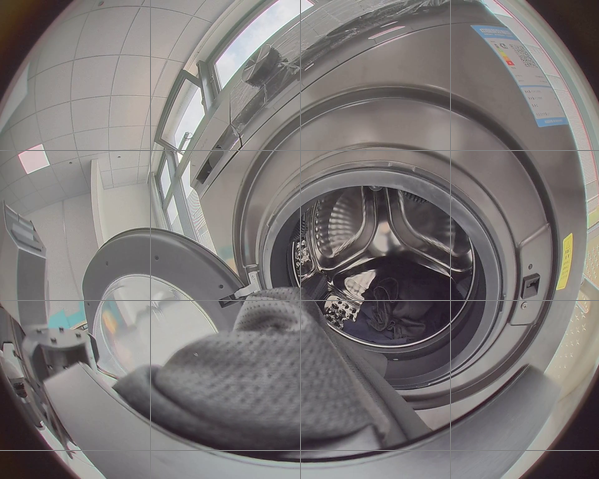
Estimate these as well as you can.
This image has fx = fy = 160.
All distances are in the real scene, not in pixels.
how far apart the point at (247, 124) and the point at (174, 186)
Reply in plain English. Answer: Estimated: 283.0 cm.
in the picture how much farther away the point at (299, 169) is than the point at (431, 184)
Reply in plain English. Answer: Depth difference is 7.2 cm.
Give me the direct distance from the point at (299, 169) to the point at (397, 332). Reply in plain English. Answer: I get 33.2 cm.
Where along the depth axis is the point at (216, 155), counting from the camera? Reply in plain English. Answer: 24.5 cm or so.
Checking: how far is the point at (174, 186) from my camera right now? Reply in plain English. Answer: About 212.2 cm.
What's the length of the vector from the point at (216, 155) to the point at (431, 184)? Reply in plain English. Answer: Just about 30.7 cm.
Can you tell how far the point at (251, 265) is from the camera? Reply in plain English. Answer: Looks like 29.1 cm.
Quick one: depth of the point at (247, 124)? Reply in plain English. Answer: Roughly 18.8 cm from the viewpoint.
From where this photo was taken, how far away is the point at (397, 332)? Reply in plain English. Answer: Around 25.8 cm.
